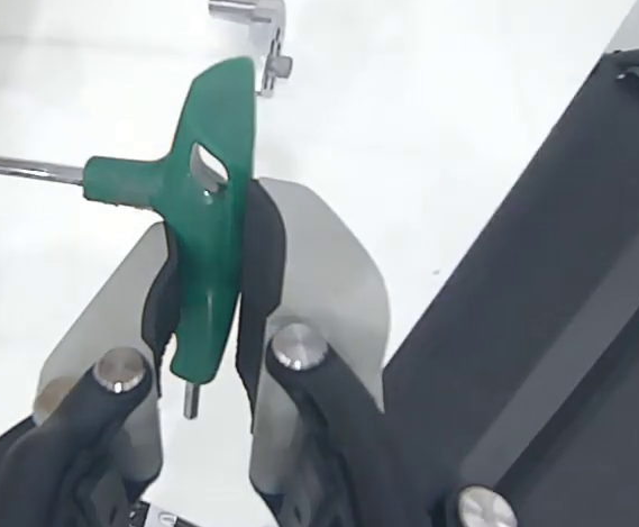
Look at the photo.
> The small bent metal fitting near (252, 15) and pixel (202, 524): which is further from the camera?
Farther: pixel (202, 524)
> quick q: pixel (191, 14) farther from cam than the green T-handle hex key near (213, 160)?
Yes
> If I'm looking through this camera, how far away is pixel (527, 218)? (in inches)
Looks like 33 in.
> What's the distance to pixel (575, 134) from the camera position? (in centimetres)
Depth: 82 cm.
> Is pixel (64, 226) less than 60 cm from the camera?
Yes
